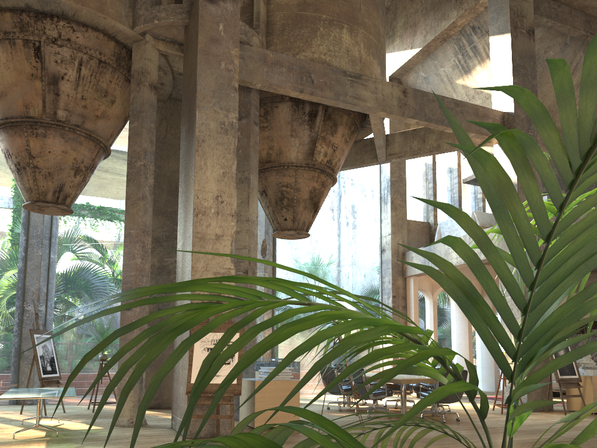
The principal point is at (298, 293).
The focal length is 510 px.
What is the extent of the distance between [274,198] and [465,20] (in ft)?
23.0

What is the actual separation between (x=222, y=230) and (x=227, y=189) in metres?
0.61

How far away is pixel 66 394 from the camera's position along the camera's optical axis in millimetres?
7142

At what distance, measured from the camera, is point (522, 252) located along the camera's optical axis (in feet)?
1.59

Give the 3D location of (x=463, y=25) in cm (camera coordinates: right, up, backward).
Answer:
(417, 675, -1291)

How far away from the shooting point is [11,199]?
41.6 metres

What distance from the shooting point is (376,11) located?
10.4 meters

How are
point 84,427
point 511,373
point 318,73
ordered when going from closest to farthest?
point 511,373 → point 84,427 → point 318,73

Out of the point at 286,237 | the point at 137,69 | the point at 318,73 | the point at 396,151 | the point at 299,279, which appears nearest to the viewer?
the point at 137,69

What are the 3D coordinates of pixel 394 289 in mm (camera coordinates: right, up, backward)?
(2740, 106, -14636)

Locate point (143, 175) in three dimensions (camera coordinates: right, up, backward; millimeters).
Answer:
(-2525, 1907, -8325)

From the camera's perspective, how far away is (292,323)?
1.62 ft

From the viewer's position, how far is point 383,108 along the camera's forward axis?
32.0ft

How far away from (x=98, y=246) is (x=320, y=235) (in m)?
21.7

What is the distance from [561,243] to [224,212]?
23.2 ft

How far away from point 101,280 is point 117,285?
492 cm

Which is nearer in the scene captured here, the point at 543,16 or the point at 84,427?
the point at 84,427

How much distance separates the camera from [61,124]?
8486 millimetres

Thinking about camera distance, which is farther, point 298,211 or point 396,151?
point 396,151

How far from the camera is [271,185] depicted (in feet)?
34.5

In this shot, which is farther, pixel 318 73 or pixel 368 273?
pixel 368 273

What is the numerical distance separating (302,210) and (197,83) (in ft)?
12.7

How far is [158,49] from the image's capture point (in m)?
8.79
